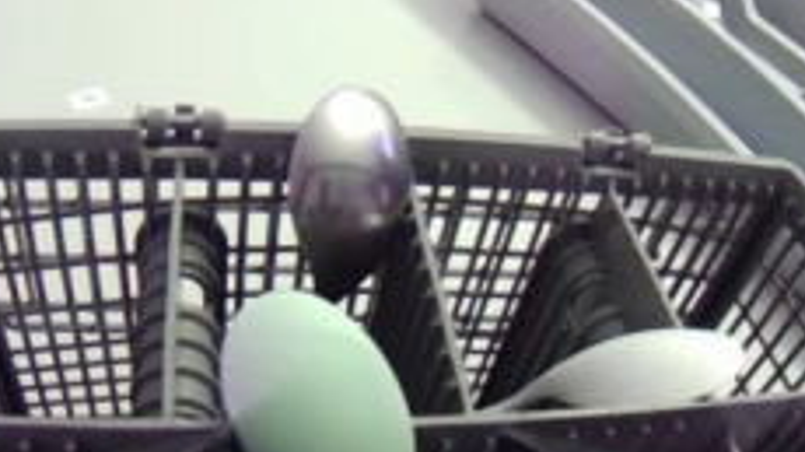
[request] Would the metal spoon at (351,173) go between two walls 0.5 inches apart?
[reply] no
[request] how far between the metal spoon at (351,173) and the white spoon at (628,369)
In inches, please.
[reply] It's about 2.7 inches.
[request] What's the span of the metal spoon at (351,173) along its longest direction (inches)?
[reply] I'd guess 1.8 inches.
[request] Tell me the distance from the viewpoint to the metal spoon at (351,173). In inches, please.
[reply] 6.4 inches from the camera.
